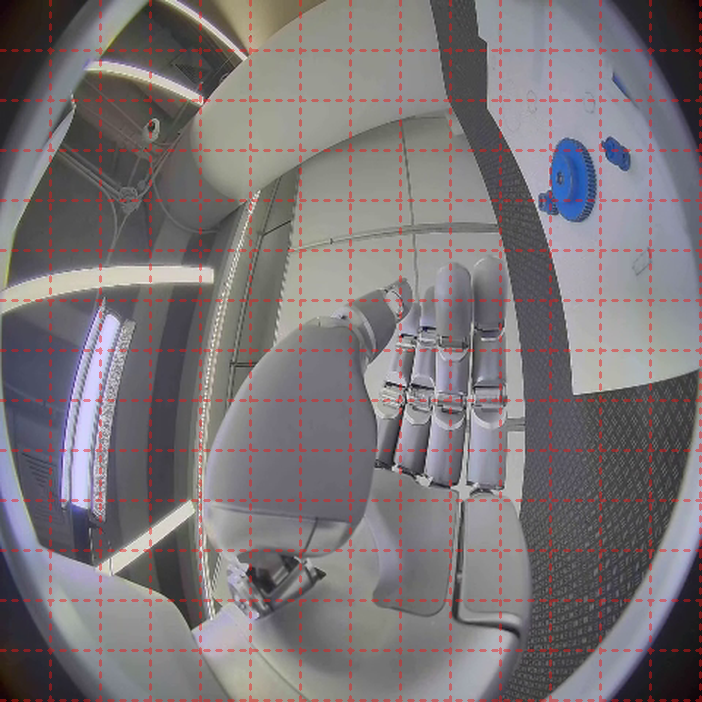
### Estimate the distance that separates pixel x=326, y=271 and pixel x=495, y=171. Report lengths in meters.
1.19 metres

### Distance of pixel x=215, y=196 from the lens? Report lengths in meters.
1.23 metres

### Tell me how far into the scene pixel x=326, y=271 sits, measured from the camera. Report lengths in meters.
1.33 metres

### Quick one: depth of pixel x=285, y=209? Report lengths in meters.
1.93 metres

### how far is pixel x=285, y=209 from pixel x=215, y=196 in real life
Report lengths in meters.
0.84 metres

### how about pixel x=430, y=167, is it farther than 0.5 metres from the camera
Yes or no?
yes

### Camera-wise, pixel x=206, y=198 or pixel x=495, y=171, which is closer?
pixel x=495, y=171

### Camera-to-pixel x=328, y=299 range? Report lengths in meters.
1.29 metres

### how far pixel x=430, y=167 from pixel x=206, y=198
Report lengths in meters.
1.78 metres

